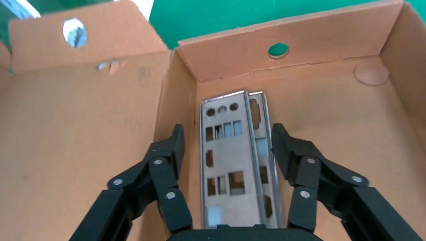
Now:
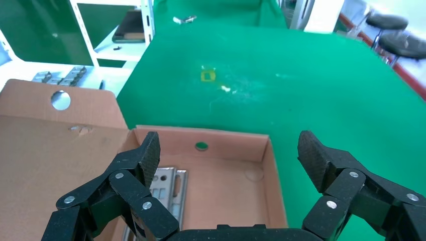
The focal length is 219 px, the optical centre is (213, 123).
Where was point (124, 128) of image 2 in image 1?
[163, 49]
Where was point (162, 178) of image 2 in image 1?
[231, 108]
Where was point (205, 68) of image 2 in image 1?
out of view
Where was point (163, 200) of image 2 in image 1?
[241, 136]
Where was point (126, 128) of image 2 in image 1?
[166, 49]
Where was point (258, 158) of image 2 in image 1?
[378, 47]
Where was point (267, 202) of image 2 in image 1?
[407, 113]
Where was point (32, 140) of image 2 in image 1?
[61, 92]
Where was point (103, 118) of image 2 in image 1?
[132, 43]
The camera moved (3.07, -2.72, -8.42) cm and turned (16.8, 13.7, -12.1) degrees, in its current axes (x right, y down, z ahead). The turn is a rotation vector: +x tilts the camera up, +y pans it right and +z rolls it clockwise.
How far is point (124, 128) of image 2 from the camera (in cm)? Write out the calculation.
Match in image 1: (163, 49)
Lens distortion: small
Without the rotation = (163, 49) rotated by (-16.8, -13.7, 12.1) degrees = (120, 98)
Shift in y = 98 − 128 = -30 px
Pixels from centre = 98 − 123 = -25 px
Depth = (focal length × move down − pixels from centre × move ahead) ÷ shift = (219 × (-2.72) − (-25) × (-8.42)) ÷ (-30) = (-595.68 − 210.5) ÷ (-30) = -806.18 ÷ (-30) = 26.9 cm
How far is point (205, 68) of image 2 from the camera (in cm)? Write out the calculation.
Match in image 1: out of view, so can't triangulate
Estimated depth ≈ 47.6 cm
